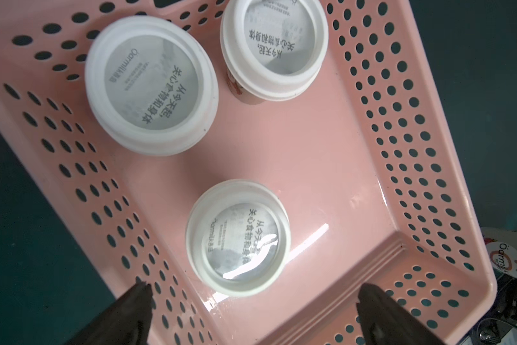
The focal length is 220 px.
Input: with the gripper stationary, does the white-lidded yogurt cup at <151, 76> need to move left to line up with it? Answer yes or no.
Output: no
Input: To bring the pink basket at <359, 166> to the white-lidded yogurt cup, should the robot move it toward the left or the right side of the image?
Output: left
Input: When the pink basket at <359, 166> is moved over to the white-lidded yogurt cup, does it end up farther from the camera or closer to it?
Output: closer
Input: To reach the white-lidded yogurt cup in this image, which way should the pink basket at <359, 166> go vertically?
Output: up
